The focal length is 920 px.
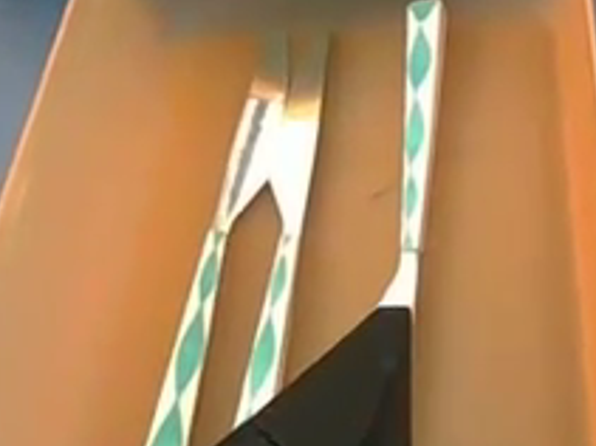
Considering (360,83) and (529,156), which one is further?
(360,83)

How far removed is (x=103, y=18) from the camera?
354mm

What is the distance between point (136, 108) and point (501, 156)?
0.476 feet

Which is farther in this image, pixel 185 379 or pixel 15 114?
pixel 15 114

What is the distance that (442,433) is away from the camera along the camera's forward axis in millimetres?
290

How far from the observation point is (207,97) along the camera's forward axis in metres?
0.387

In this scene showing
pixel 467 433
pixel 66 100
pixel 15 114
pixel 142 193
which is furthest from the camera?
pixel 15 114

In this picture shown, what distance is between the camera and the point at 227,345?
1.057ft

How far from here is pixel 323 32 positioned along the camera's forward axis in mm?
391

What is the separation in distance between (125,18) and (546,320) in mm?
201

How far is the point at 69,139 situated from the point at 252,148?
0.072 metres

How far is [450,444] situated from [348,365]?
21.2 centimetres

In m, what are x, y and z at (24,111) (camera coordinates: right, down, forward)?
(-0.114, -0.048, 0.405)

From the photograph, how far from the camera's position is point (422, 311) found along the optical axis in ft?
1.030

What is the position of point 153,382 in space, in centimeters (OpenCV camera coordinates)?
(-4.7, 5.4, 32.2)

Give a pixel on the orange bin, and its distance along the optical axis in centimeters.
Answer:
(29, 348), 30.2 centimeters

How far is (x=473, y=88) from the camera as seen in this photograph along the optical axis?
0.361 meters

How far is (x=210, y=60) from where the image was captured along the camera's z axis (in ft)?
1.302
